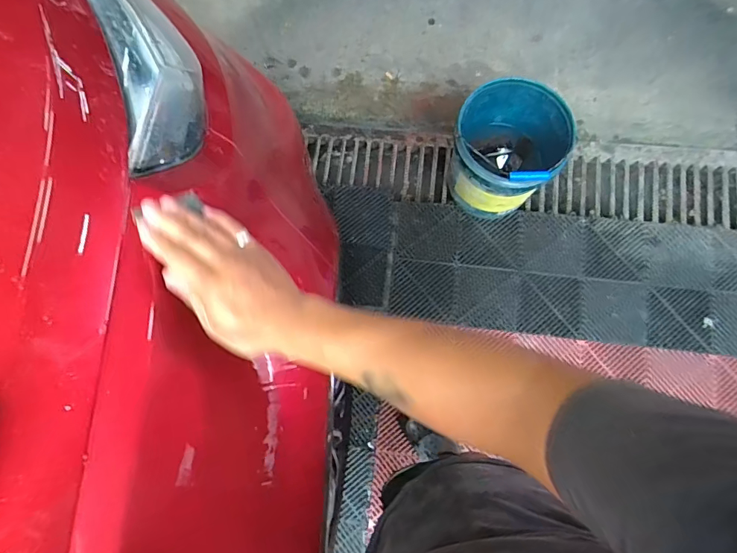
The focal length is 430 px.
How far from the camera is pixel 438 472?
58.1 centimetres

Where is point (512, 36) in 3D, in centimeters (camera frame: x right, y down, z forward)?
(55.1, -92.1, 163.0)

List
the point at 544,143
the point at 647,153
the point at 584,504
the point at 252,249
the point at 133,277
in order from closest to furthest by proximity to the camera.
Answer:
1. the point at 584,504
2. the point at 133,277
3. the point at 252,249
4. the point at 544,143
5. the point at 647,153

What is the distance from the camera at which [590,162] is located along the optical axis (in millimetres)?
1533

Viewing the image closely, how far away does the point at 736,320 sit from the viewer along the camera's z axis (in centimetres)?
138.6

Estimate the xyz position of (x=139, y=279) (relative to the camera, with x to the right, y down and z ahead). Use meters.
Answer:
(-0.207, 0.002, 0.384)

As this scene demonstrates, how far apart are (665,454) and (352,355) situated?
231 mm

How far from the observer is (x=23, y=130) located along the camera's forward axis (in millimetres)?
369

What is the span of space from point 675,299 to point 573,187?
1.629 feet

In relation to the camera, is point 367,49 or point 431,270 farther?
point 367,49

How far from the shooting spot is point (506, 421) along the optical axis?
325 mm

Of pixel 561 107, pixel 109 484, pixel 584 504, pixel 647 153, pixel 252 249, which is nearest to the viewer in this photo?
pixel 584 504

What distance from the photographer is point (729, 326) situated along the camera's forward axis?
1.39 m

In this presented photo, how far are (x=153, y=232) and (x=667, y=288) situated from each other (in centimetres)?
154.2

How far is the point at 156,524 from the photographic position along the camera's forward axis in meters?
0.35

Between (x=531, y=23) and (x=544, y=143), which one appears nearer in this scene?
(x=544, y=143)

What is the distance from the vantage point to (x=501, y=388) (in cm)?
32.7

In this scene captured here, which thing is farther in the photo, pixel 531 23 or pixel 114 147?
pixel 531 23

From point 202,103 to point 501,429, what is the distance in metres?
0.51

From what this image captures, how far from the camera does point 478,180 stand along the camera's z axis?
1.19m

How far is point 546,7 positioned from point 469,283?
1121 mm

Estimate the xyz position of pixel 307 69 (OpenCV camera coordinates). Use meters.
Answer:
(-0.226, -0.763, 1.571)

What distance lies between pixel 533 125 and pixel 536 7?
0.66 meters
